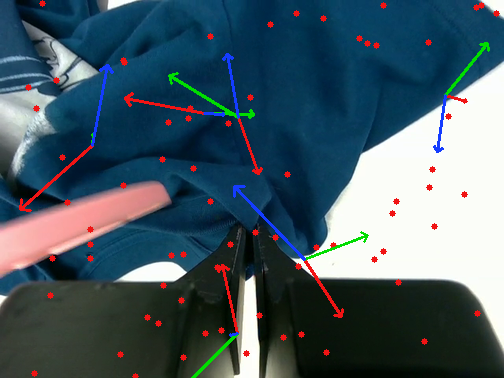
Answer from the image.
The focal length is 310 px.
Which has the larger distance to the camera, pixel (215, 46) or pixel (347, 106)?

pixel (347, 106)

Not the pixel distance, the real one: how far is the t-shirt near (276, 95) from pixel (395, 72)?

7.1 centimetres

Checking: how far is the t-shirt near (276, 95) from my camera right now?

19.3 centimetres

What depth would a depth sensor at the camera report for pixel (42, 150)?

15.5 centimetres

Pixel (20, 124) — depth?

16.5 centimetres

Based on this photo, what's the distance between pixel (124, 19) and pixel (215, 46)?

5.7 centimetres

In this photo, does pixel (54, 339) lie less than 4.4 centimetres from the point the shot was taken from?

yes

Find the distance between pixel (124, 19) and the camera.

17.3 centimetres

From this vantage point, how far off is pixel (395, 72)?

18.2 centimetres

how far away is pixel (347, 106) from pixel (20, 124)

18.8 centimetres

